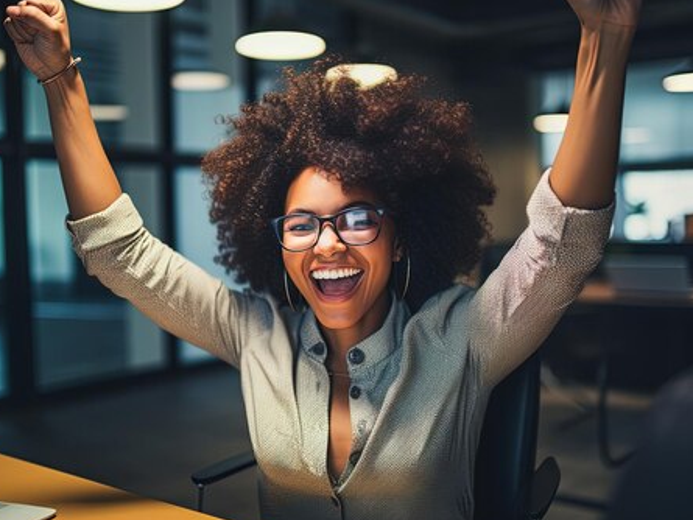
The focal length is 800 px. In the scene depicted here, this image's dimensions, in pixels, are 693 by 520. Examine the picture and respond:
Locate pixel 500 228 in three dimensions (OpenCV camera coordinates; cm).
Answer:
(176, -36, 914)

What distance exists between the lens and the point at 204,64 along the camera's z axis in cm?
655

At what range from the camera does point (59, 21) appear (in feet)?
4.30

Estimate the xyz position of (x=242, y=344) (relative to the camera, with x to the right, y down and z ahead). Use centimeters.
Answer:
(-20, 16, 150)

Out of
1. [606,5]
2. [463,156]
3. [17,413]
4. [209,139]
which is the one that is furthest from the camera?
[209,139]

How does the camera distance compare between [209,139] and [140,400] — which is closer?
[140,400]

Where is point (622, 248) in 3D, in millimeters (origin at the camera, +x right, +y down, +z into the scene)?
(2057, -87, 5987)

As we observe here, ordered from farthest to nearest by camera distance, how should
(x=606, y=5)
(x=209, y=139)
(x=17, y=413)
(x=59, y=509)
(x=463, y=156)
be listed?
(x=209, y=139) > (x=17, y=413) > (x=463, y=156) > (x=59, y=509) > (x=606, y=5)

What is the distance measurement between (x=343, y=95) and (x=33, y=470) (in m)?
0.89

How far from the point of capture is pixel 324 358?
1.43m

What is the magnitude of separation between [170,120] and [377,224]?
4.90 metres

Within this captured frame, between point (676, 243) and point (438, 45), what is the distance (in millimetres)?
4180

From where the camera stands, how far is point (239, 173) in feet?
5.25

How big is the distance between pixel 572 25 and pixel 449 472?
300 inches

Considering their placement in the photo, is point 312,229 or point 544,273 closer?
point 544,273

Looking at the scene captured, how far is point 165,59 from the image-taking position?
596cm

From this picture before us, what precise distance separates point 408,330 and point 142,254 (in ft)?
1.61

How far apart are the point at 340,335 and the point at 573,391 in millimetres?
4161

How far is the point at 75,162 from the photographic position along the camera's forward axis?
1.37m

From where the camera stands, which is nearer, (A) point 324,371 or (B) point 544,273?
(B) point 544,273

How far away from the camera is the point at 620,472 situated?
0.52 metres

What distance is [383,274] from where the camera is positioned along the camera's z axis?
55.7 inches

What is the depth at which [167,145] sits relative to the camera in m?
5.99
